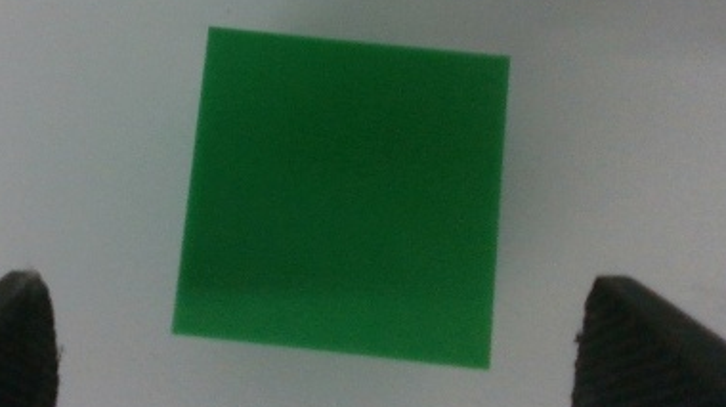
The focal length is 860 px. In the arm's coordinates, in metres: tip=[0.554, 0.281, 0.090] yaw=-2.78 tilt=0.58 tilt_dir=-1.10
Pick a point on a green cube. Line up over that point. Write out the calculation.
Green cube: at (342, 218)
Where the gripper would land: (319, 330)
Gap right in the picture ≈ 0.003 m
Gap up in the picture ≈ 0.017 m
Picture right, in the arm's axes = (cos(yaw), sin(yaw)) = (cos(-2.78), sin(-2.78)) = (-0.935, -0.354)
Picture up, in the arm's axes = (-sin(yaw), cos(yaw)) = (0.354, -0.935)
Move = gap right · picture right + gap up · picture up = 0.003 · (-0.935, -0.354) + 0.017 · (0.354, -0.935) = (0.003, -0.017) m
Goal = tip + move = (0.554, 0.281) + (0.003, -0.017) = (0.557, 0.264) m
Distance to move = √(0.003² + (-0.017)²) = 0.017 m
Lined up already (within 0.02 m)? 0.017 < 0.02, so yes
